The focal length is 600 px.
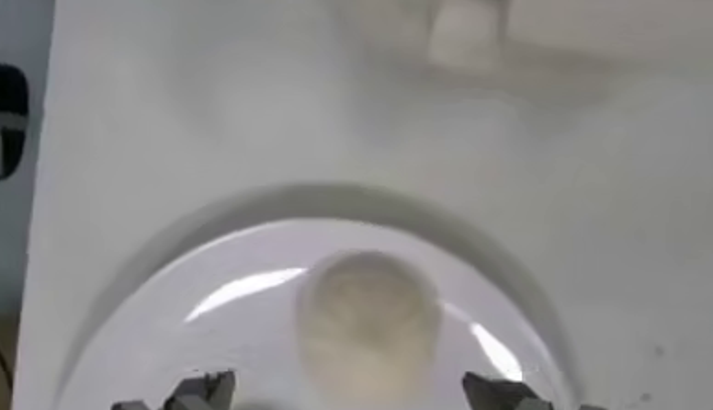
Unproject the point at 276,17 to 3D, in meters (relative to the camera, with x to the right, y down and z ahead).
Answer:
(-0.052, -0.120, 0.392)

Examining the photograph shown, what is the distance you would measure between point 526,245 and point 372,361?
0.399 ft

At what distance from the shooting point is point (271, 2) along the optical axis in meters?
0.39

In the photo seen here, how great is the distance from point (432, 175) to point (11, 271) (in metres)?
0.72

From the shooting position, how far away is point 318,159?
381 millimetres

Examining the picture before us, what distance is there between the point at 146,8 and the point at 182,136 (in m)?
0.09

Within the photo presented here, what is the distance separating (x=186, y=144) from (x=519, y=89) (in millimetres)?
215

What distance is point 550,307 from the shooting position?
380 millimetres

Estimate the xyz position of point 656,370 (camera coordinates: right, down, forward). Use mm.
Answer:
(187, 104, 380)

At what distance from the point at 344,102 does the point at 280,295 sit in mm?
129

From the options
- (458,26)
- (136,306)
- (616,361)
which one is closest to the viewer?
(458,26)

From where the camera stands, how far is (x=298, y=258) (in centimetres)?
35.4

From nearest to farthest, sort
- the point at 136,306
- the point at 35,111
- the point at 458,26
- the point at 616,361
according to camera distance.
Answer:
1. the point at 458,26
2. the point at 136,306
3. the point at 616,361
4. the point at 35,111

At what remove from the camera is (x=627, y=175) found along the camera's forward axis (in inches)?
15.59

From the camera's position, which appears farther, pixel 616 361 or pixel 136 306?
pixel 616 361

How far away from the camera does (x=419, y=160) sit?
0.39 metres

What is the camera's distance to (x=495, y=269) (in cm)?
38.1

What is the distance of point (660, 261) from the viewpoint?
39.0cm

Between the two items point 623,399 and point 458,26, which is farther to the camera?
point 623,399

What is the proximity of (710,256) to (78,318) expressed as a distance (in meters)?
0.40

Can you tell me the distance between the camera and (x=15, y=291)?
2.802 feet

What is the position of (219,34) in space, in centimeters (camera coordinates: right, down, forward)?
(-8.8, -10.9, 38.7)

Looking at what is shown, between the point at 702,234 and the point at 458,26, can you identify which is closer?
the point at 458,26
